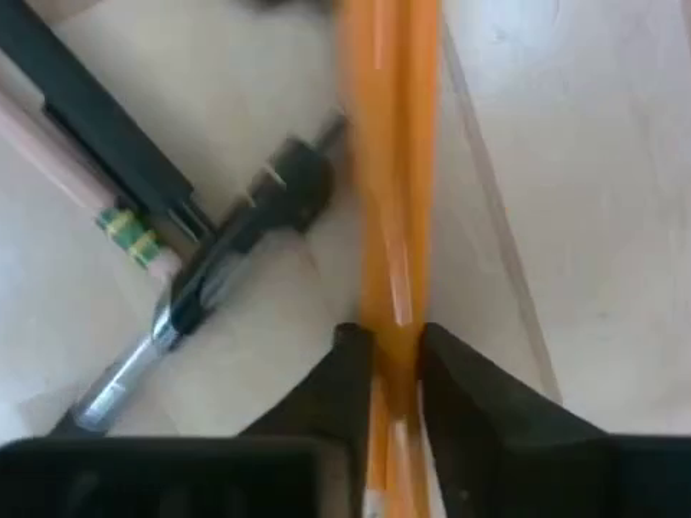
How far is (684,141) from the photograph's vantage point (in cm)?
9.6

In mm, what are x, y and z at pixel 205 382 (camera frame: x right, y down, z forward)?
(-35, 31, 116)

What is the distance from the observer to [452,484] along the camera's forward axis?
77mm

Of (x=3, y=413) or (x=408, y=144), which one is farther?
(x=3, y=413)

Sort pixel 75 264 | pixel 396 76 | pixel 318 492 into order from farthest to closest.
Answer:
pixel 75 264, pixel 396 76, pixel 318 492

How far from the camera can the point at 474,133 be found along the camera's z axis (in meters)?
0.097

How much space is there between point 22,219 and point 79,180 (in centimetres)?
2.0

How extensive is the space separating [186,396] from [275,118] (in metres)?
0.071

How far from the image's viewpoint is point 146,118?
0.098m

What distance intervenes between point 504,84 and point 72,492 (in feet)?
0.311

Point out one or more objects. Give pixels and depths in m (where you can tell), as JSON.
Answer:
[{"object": "shaft", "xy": [386, 311], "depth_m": 0.098}, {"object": "silver-tipped pen", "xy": [193, 295], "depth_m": 0.101}, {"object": "green band", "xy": [128, 238]}]

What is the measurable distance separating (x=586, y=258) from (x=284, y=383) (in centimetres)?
7.6

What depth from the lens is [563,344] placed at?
0.110 metres

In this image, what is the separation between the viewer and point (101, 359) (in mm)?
115

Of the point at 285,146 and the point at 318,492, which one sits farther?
the point at 285,146

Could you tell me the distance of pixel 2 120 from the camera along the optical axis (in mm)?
95

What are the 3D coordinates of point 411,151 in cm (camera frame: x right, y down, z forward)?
(1.3, -2.1, 9.0)

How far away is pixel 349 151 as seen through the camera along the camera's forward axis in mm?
98
